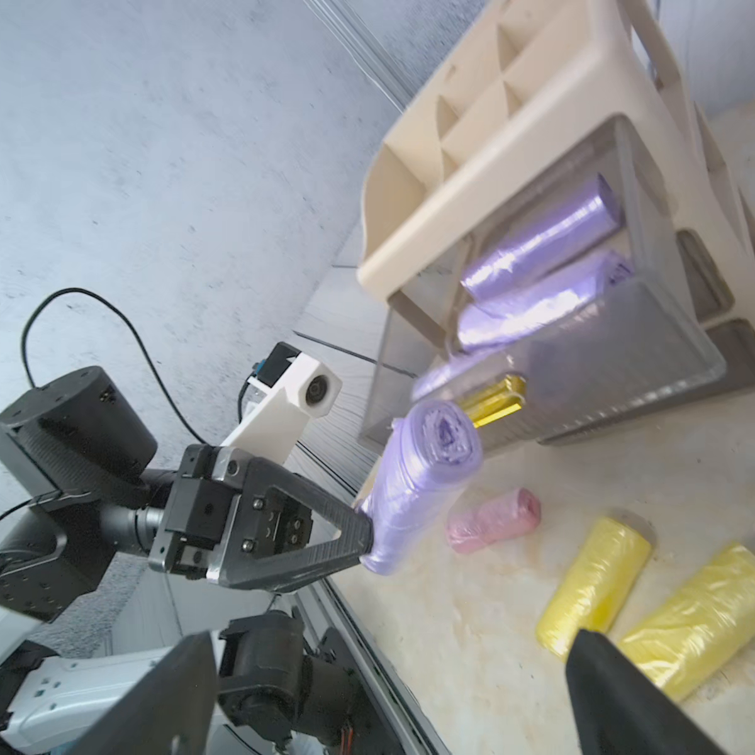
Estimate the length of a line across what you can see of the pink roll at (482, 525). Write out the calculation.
Actual size ≈ 9.9 cm
Opposite edges: (447, 539), (540, 504)
Apparent size = √((540 − 447)² + (539 − 504)²) = 99 px
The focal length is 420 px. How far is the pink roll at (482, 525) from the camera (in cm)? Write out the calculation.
Distance = focal length × actual size ÷ apparent size = 420 × 9.9 ÷ 99 = 42.0 cm
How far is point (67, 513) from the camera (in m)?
0.26
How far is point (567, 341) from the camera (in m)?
0.18
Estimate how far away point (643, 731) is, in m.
0.07
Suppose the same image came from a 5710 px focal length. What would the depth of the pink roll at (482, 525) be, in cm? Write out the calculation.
Distance = focal length × actual size ÷ apparent size = 5710 × 9.9 ÷ 99 = 571.0 cm
